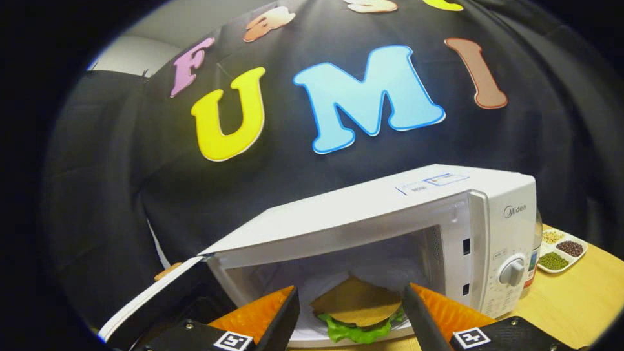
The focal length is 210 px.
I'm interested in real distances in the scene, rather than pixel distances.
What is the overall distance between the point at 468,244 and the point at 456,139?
1.366 ft

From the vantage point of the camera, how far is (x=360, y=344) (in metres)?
0.21

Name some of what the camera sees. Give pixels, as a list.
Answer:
- open door [145,308]
- microwave [384,236]
- white divided tray [562,249]

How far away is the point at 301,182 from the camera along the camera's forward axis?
58.0 cm

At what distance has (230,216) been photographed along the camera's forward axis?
2.109ft

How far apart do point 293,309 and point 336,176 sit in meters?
0.46

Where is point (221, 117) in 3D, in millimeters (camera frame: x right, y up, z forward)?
(-312, 232, 649)

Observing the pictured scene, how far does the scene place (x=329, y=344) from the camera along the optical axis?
0.21 m

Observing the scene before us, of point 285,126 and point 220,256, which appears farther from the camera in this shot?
point 285,126

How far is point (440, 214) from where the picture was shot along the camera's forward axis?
15.5cm

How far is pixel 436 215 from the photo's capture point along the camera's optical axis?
0.15 m

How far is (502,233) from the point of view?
4.97 inches

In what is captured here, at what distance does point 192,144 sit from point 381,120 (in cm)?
63.5

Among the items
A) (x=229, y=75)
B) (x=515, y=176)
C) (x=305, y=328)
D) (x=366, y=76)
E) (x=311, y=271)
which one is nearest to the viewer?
(x=515, y=176)

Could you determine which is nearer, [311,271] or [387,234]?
[387,234]

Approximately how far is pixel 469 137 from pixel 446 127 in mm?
75

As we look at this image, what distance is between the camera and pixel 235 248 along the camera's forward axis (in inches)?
7.16

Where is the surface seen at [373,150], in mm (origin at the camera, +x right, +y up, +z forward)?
(153, 76, 517)
